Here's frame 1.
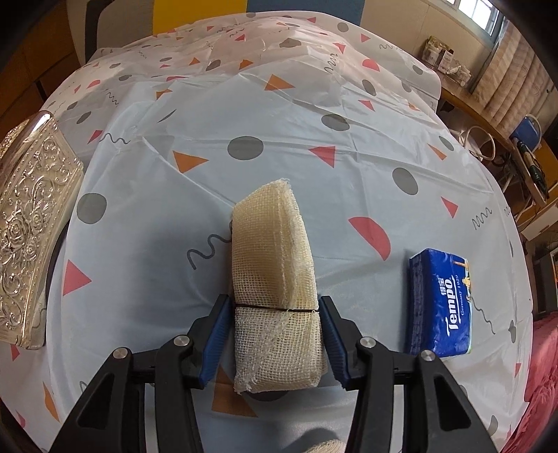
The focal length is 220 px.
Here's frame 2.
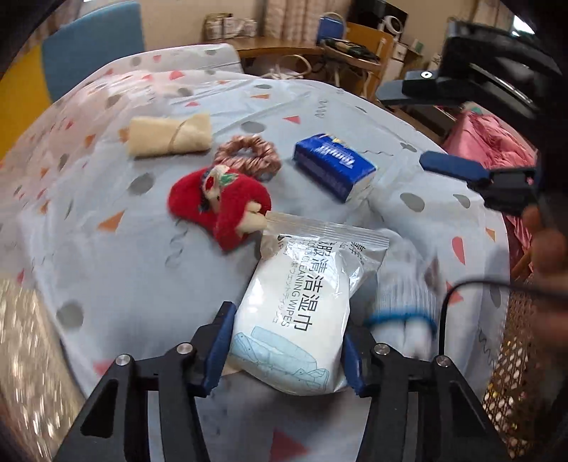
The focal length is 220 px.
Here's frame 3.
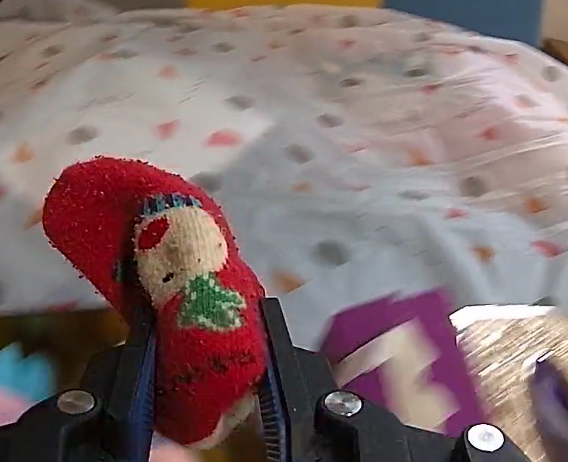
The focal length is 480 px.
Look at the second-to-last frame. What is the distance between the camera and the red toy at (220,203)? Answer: 14.6cm
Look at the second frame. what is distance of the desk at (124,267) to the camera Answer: 14.2cm
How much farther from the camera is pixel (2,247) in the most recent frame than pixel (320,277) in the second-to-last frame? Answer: 24.4cm
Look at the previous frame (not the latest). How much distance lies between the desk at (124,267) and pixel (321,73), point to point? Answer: 166.2cm
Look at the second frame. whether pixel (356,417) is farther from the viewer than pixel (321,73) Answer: no
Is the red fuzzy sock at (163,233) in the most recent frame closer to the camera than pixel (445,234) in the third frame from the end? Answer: yes
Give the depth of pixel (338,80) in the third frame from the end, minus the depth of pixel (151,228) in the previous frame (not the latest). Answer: 4.6cm
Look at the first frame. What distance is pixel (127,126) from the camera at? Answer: 17.2cm
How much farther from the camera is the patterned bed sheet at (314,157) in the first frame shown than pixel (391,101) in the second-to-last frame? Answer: 8.1cm
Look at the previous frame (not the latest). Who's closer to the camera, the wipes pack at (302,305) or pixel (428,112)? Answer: the wipes pack at (302,305)
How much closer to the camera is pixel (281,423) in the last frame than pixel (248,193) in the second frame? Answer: 6.7cm
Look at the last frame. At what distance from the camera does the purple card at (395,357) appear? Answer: 19.1cm
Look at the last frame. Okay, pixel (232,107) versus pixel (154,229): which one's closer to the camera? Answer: pixel (154,229)
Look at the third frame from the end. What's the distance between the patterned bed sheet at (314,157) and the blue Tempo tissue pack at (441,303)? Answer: 14.9cm
